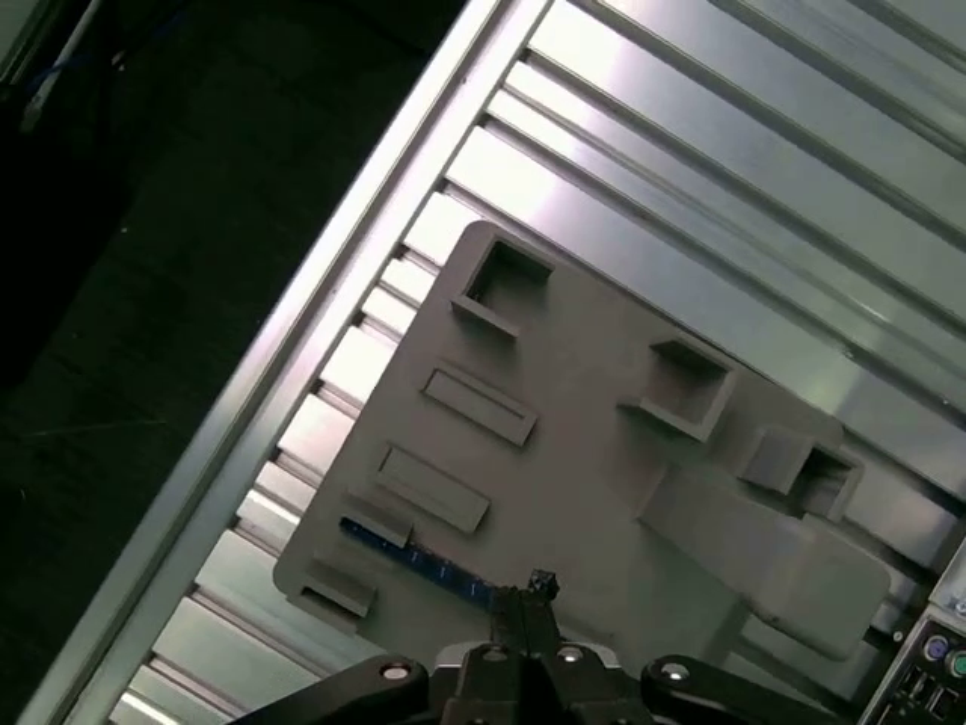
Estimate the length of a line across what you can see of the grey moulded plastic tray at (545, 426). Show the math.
True span ≈ 21.0 cm
Edges: (370, 397), (833, 656)
Apparent span = √((833 − 370)² + (656 − 397)²) = 531 px
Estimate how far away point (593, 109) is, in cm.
30.2
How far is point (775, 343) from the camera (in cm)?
30.1
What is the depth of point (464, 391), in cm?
28.3
